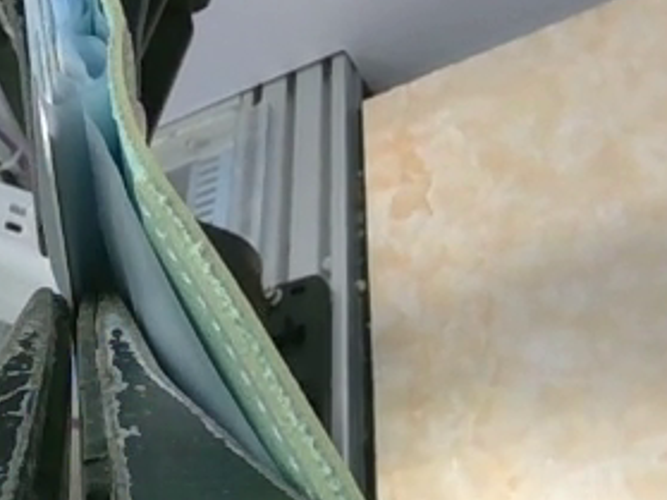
Query: Please estimate how far the holder seen at (x=147, y=206) lies from the spot at pixel (x=508, y=281).
Result: 19 inches
Query: What's the camera depth reading for the spot at pixel (x=369, y=89)?
Result: 32 inches
Query: Hey, which is nearer the camera, the holder seen at (x=147, y=206) or the spot at pixel (x=355, y=438)?
Result: the holder seen at (x=147, y=206)
